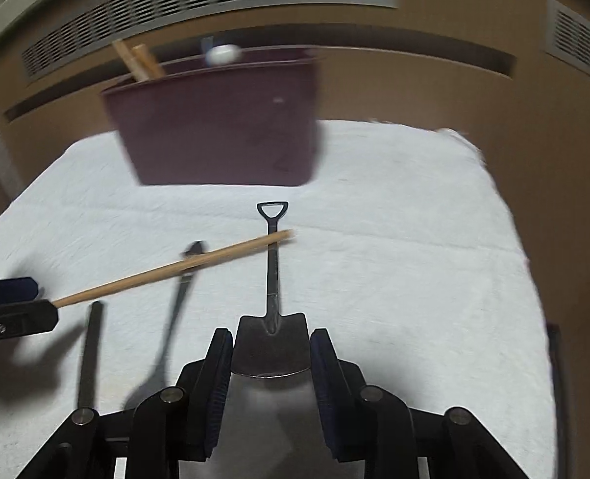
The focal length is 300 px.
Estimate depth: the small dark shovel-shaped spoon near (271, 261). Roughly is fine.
Approximately 8 in.
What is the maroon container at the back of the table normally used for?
It is normally used for holding or storing things.
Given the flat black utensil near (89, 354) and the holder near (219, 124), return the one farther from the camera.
The holder.
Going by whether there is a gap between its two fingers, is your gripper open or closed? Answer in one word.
Open
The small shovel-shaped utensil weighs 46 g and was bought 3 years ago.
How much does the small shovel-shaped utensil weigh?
46 g
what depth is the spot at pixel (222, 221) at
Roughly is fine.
Approximately 9 in.
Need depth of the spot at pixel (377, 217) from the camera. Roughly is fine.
Approximately 8 in.
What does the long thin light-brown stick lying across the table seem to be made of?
It seems to be made of wood.
